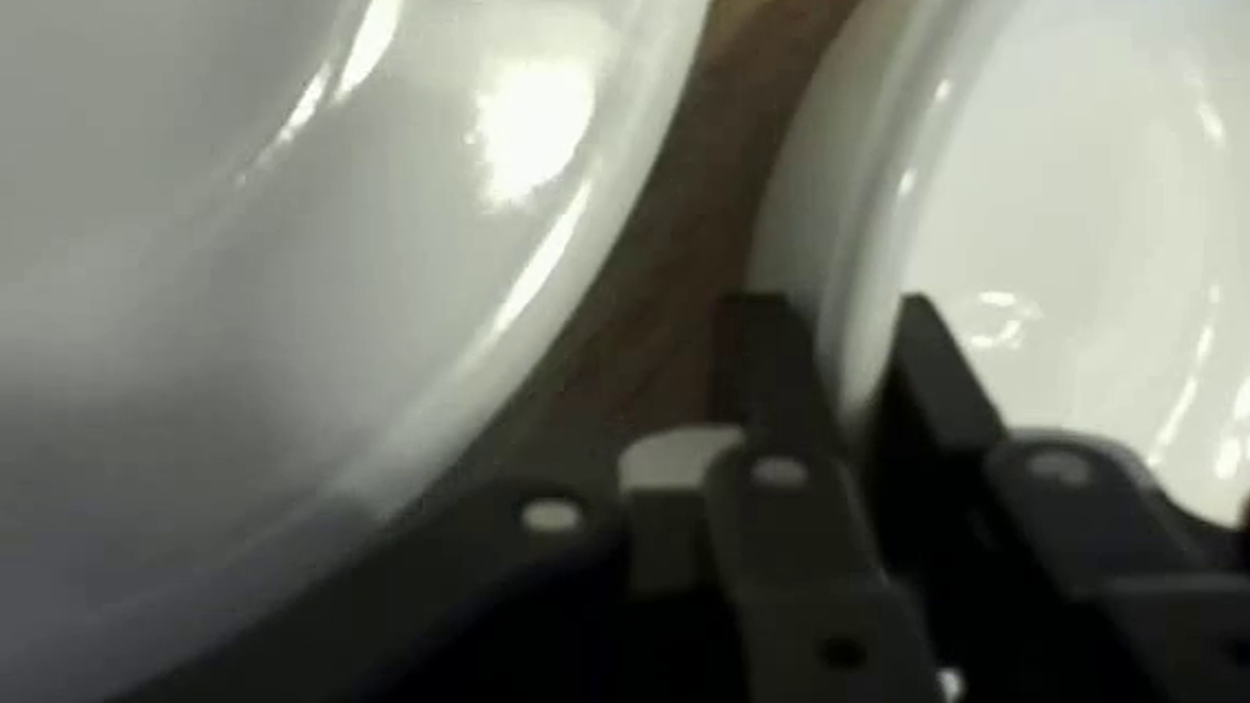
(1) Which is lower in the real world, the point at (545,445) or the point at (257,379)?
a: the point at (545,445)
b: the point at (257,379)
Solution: a: the point at (545,445)
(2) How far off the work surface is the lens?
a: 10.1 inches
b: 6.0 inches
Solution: b: 6.0 inches
